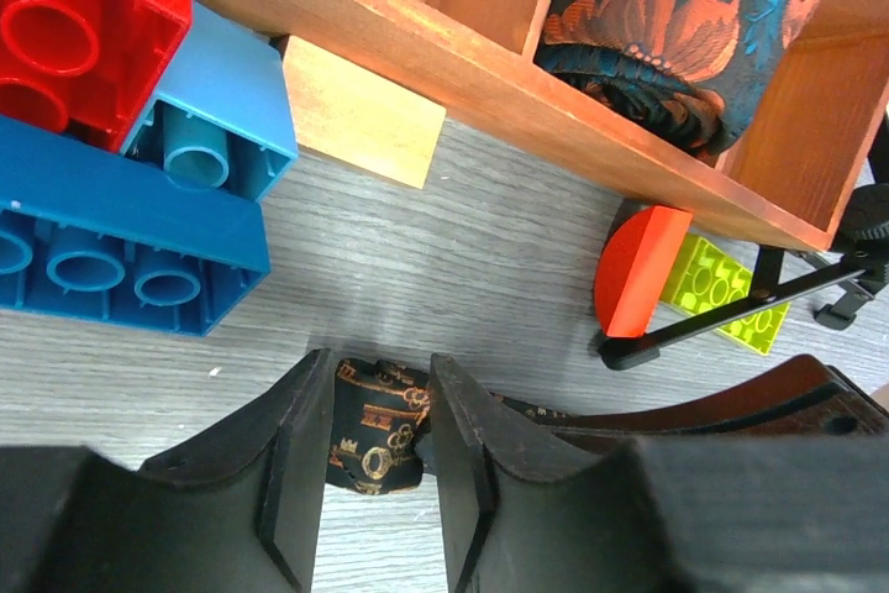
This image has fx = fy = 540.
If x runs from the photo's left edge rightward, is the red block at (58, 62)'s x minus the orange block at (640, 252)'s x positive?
No
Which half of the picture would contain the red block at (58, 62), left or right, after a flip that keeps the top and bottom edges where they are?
Right
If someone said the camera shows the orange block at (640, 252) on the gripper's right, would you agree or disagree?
Agree
